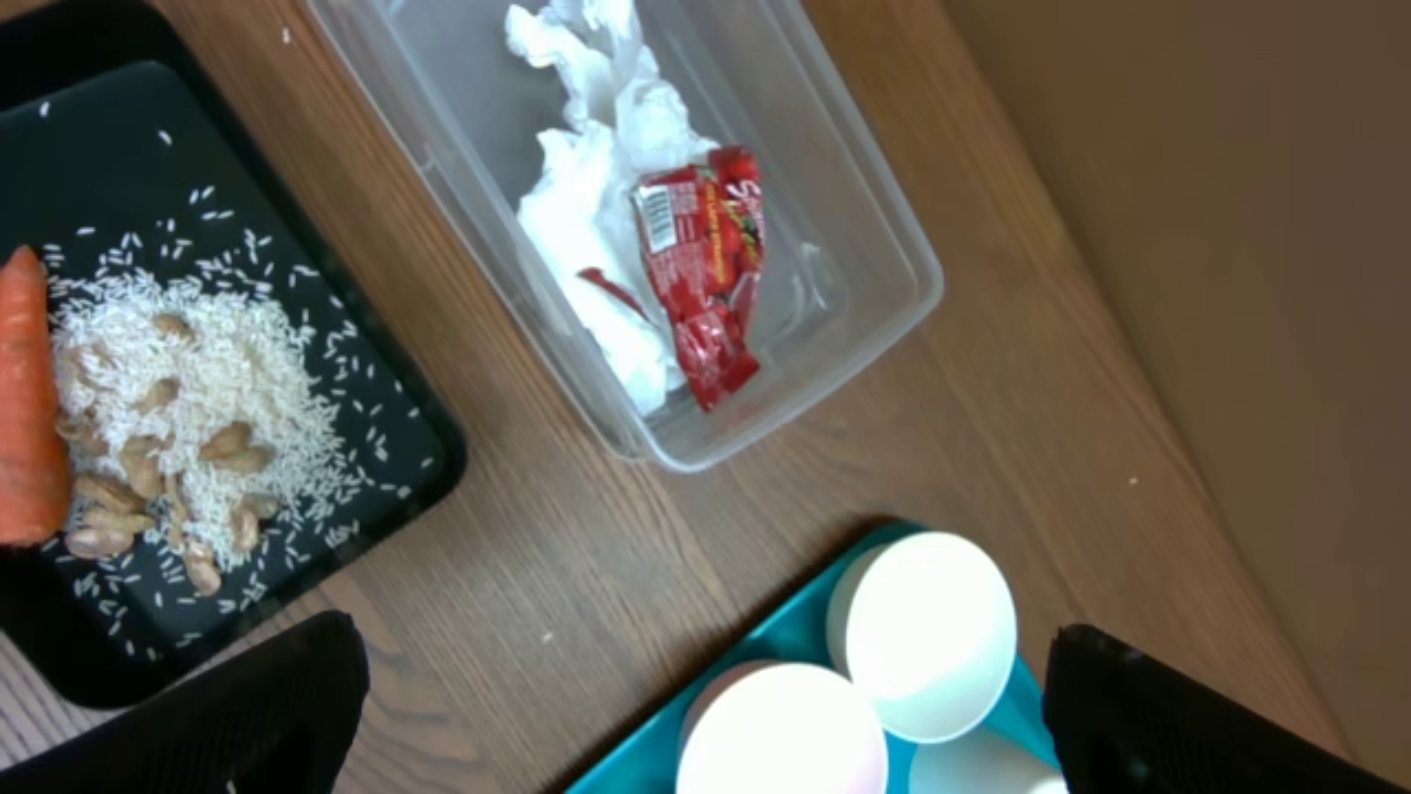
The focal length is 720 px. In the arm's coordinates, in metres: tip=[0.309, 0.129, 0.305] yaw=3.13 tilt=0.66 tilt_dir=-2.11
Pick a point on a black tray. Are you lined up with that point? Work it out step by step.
Black tray: at (419, 451)
Spot straight below the gripper: (492, 518)
Error right in the image ≈ -0.038 m
Error up in the image ≈ 0.036 m
Image right, in the arm's axes = (cos(yaw), sin(yaw)) = (cos(3.13), sin(3.13)) = (-1.000, 0.012)
Image up, in the arm's axes = (-sin(yaw), cos(yaw)) = (-0.012, -1.000)
Move = error right · image right + error up · image up = -0.038 · (-1.000, 0.012) + 0.036 · (-0.012, -1.000) = (0.038, -0.036) m
Goal = tip + move = (0.309, 0.129) + (0.038, -0.036) = (0.347, 0.093) m
Distance to move = √(0.038² + (-0.036)²) = 0.052 m
Lined up (within 0.02 m)? 0.052 ≥ 0.02, so no
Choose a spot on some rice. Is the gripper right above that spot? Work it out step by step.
Rice: at (221, 409)
Spot straight below the gripper: (492, 518)
Error right in the image ≈ -0.127 m
Error up in the image ≈ 0.053 m
Image right, in the arm's axes = (cos(yaw), sin(yaw)) = (cos(3.13), sin(3.13)) = (-1.000, 0.012)
Image up, in the arm's axes = (-sin(yaw), cos(yaw)) = (-0.012, -1.000)
Move = error right · image right + error up · image up = -0.127 · (-1.000, 0.012) + 0.053 · (-0.012, -1.000) = (0.126, -0.055) m
Goal = tip + move = (0.309, 0.129) + (0.126, -0.055) = (0.435, 0.074) m
Distance to move = √(0.126² + (-0.055)²) = 0.137 m
Lined up (within 0.02 m)? 0.137 ≥ 0.02, so no
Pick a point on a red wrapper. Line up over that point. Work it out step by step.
Red wrapper: at (704, 263)
Spot straight below the gripper: (492, 518)
Error right in the image ≈ 0.101 m
Error up in the image ≈ 0.139 m
Image right, in the arm's axes = (cos(yaw), sin(yaw)) = (cos(3.13), sin(3.13)) = (-1.000, 0.012)
Image up, in the arm's axes = (-sin(yaw), cos(yaw)) = (-0.012, -1.000)
Move = error right · image right + error up · image up = 0.101 · (-1.000, 0.012) + 0.139 · (-0.012, -1.000) = (-0.103, -0.138) m
Goal = tip + move = (0.309, 0.129) + (-0.103, -0.138) = (0.206, -0.009) m
Distance to move = √((-0.103)² + (-0.138)²) = 0.172 m
Lined up before moving (within 0.02 m)? 0.172 ≥ 0.02, so no
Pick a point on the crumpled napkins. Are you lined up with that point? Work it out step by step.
Crumpled napkins: at (596, 179)
Spot straight below the gripper: (492, 518)
Error right in the image ≈ 0.040 m
Error up in the image ≈ 0.176 m
Image right, in the arm's axes = (cos(yaw), sin(yaw)) = (cos(3.13), sin(3.13)) = (-1.000, 0.012)
Image up, in the arm's axes = (-sin(yaw), cos(yaw)) = (-0.012, -1.000)
Move = error right · image right + error up · image up = 0.040 · (-1.000, 0.012) + 0.176 · (-0.012, -1.000) = (-0.042, -0.176) m
Goal = tip + move = (0.309, 0.129) + (-0.042, -0.176) = (0.267, -0.047) m
Distance to move = √((-0.042)² + (-0.176)²) = 0.181 m
Lined up (within 0.02 m)? 0.181 ≥ 0.02, so no
